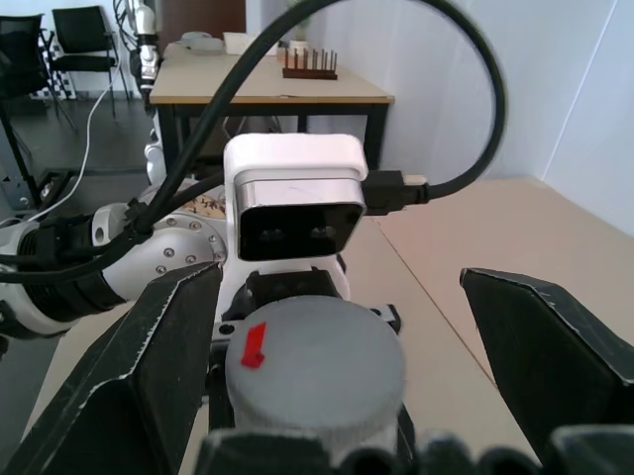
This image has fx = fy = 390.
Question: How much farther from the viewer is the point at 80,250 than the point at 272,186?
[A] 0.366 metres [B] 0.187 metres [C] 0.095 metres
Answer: C

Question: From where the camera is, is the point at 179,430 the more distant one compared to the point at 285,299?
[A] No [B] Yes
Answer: A

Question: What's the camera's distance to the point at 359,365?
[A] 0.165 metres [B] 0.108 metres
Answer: B

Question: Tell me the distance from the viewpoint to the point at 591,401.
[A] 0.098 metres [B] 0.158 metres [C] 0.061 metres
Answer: C

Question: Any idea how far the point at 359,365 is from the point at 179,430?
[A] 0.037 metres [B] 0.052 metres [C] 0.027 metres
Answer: B

